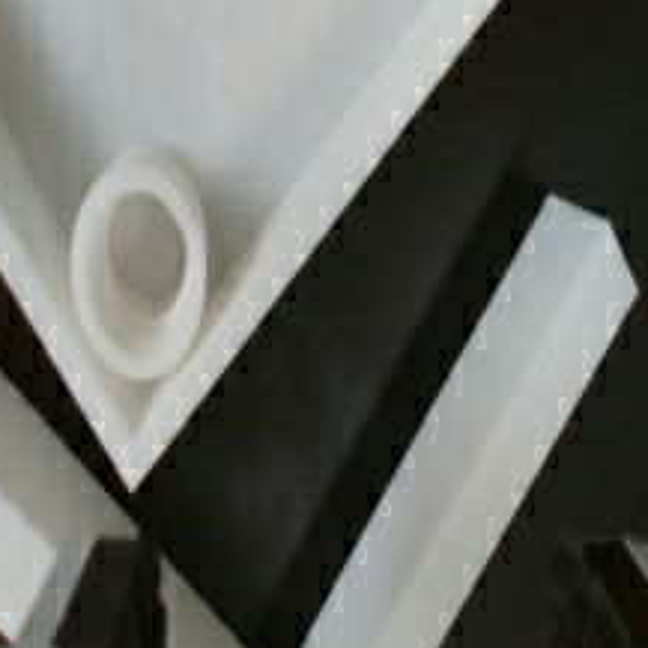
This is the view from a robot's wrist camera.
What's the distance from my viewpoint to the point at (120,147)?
5.6 inches
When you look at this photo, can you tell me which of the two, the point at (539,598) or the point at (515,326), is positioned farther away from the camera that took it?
The point at (539,598)
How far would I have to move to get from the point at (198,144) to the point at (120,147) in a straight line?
0.9 inches
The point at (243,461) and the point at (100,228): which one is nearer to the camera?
The point at (100,228)
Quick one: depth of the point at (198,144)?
5.8 inches
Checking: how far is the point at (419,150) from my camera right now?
6.4 inches
